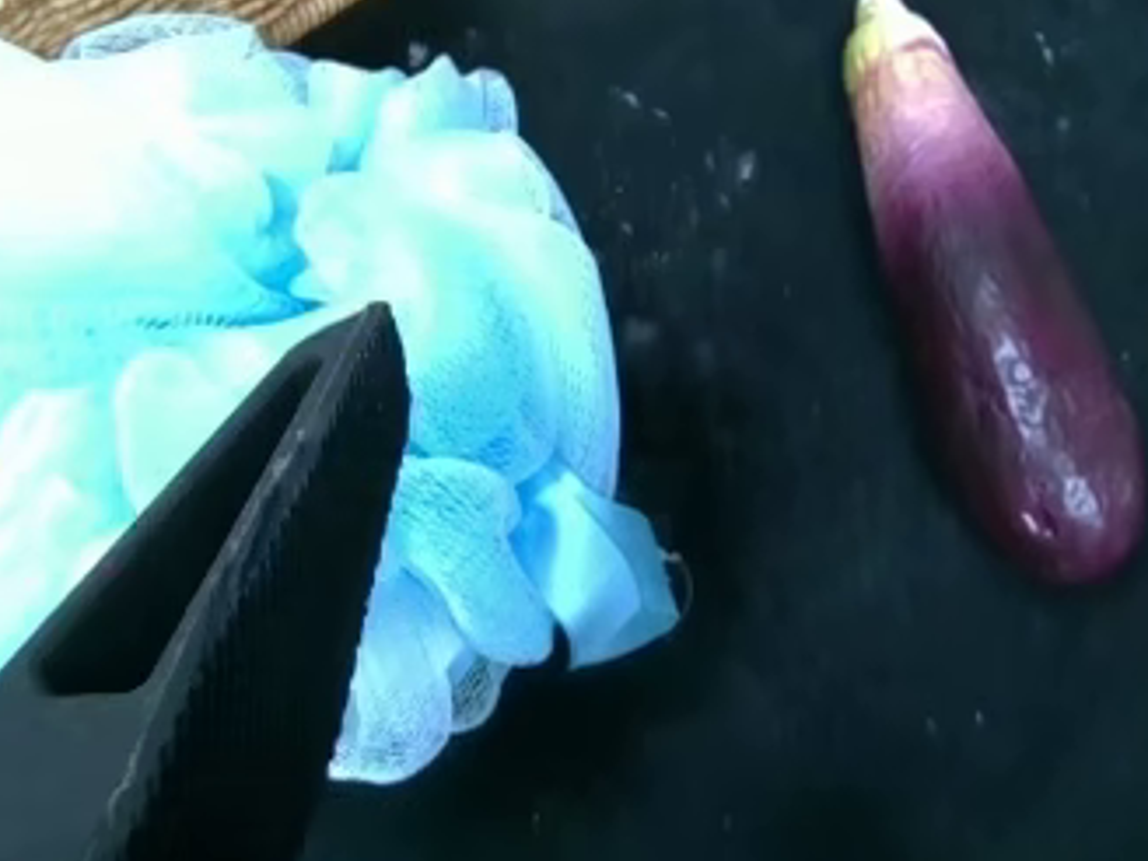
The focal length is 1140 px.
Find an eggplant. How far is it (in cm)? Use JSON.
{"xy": [995, 337], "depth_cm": 25.5}
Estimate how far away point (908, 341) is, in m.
0.28
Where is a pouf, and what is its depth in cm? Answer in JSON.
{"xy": [190, 386], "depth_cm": 15.5}
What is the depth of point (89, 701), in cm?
7.1
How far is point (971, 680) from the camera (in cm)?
25.8
